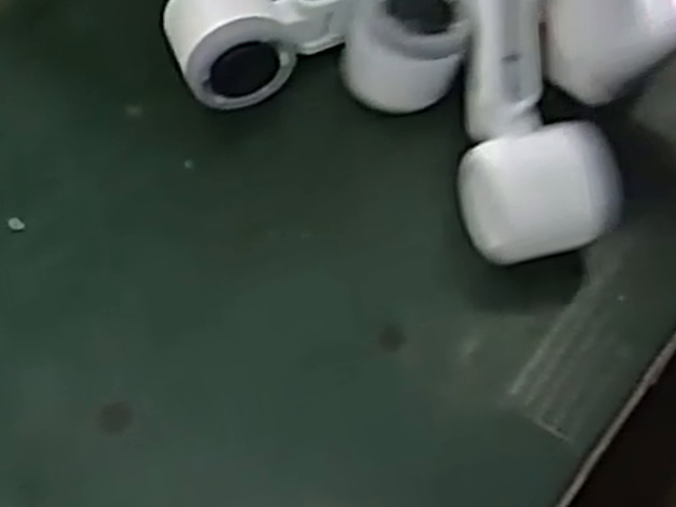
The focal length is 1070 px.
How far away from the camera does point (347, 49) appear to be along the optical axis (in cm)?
56.6

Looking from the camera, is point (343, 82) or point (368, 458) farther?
point (343, 82)

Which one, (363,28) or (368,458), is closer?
(368,458)

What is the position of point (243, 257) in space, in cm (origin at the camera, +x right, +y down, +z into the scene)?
(-4.7, 0.2, 52.7)

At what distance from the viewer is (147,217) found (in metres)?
0.535

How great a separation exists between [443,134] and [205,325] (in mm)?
160

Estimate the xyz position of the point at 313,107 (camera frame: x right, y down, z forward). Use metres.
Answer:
(-0.013, -0.078, 0.568)

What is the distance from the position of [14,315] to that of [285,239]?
13.7cm

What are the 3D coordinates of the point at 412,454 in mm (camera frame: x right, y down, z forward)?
(33, 90, 484)

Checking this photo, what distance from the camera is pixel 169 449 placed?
0.478 m

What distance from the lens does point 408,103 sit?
0.551m

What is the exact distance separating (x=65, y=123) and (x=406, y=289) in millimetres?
204

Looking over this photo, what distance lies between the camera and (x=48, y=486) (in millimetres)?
462

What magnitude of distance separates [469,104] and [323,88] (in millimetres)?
81

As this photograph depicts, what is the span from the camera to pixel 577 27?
1.664 feet

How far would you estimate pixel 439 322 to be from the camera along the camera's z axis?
51.3 cm

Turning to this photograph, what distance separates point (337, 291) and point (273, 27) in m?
0.141

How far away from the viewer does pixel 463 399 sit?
0.499 metres

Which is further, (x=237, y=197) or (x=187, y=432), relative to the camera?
(x=237, y=197)

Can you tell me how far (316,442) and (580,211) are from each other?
6.25 inches

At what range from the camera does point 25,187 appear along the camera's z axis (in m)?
0.542
